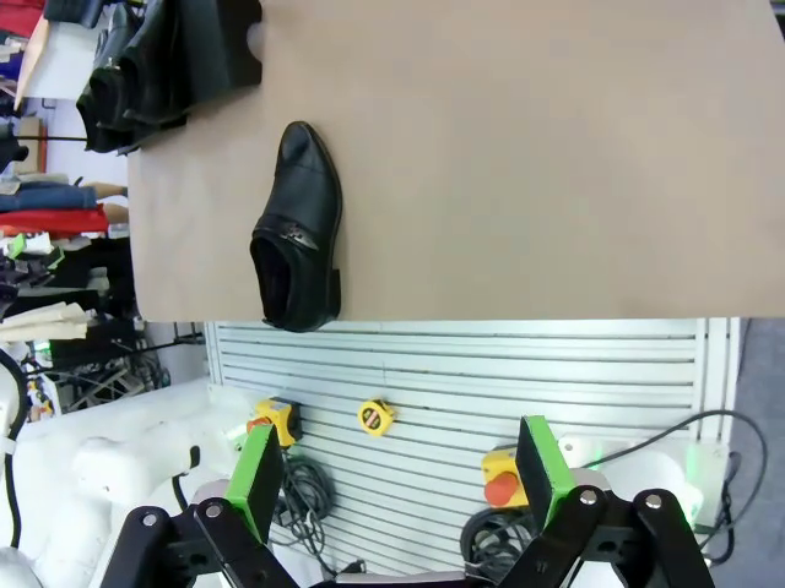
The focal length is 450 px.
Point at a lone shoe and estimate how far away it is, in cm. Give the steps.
Pixel: (299, 227)
Opposite edges: (255, 226), (339, 227)
Size in the image = sqrt((339 - 255)^2 + (227 - 226)^2) = 84 px
Physical size: about 10.4 cm
Distance from the camera = focal length * physical size / size in the image = 450 * 10.4 / 84 = 55.7 cm
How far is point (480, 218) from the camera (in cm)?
46.3
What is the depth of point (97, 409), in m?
1.651
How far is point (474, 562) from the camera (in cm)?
63.4
